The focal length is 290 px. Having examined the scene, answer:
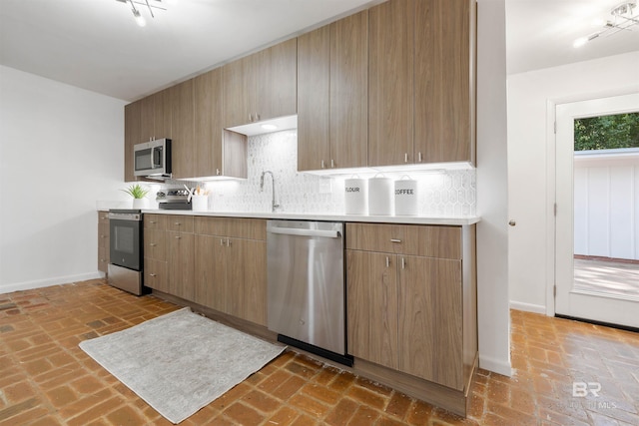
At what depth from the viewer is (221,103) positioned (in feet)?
10.1

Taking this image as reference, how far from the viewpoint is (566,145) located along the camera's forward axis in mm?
2803

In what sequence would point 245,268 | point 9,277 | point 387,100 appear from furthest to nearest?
point 9,277
point 245,268
point 387,100

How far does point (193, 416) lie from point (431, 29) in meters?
2.64

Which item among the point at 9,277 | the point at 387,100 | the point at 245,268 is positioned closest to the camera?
the point at 387,100

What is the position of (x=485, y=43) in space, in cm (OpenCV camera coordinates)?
(112, -114, 197)

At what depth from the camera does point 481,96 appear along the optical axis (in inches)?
77.9

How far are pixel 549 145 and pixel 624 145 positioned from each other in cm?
53

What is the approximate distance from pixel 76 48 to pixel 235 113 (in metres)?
1.70

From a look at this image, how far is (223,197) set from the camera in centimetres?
361

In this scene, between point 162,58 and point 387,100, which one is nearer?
point 387,100

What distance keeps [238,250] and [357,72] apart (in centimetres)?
171

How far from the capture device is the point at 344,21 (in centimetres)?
221

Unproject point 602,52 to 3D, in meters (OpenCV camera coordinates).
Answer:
(2.51, -1.42, 2.59)

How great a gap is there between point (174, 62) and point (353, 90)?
7.25ft

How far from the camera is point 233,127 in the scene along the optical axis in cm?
302

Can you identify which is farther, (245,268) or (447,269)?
(245,268)

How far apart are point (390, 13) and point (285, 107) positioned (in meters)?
1.07

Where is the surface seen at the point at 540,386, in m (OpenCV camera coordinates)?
(1.33, 1.05, 1.76)

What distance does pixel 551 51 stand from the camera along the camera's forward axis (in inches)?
103

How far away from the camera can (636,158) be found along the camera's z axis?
2533 mm

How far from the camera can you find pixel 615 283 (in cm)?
263
